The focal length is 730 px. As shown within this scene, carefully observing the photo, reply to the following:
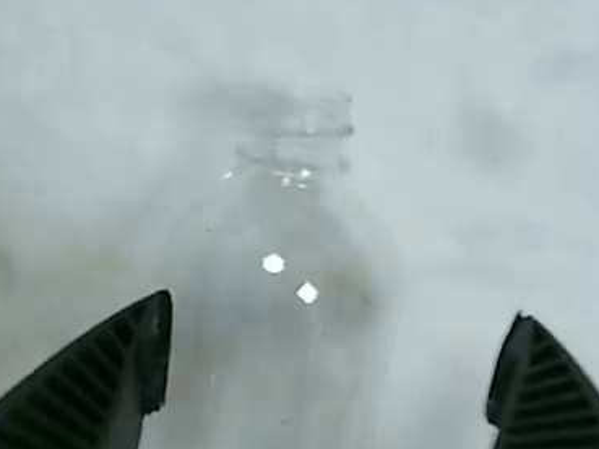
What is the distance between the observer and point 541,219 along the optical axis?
0.490ft

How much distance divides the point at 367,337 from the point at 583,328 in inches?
1.71

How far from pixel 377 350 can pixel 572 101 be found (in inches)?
2.45

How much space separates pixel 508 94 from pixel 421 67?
17 mm

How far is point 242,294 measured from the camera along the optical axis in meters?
0.154

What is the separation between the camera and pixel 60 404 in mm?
101

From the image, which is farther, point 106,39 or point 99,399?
point 106,39

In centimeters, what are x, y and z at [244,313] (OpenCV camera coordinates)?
(-1.2, 1.9, 15.5)

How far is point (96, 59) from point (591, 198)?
100 millimetres

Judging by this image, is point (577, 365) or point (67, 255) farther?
point (67, 255)

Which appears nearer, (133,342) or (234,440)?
(133,342)

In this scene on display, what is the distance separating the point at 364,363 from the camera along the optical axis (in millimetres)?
158

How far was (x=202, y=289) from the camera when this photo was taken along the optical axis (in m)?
0.154

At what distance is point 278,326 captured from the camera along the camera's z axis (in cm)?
15.6

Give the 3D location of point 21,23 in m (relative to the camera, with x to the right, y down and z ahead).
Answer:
(-0.054, -0.040, 0.141)

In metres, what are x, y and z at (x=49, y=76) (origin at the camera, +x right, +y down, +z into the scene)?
(-0.050, -0.030, 0.143)

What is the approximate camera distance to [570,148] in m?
0.146

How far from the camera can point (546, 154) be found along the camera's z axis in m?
0.146

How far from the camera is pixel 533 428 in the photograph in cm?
10.2

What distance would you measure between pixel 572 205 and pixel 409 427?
0.058m

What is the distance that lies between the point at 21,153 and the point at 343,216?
0.067 metres
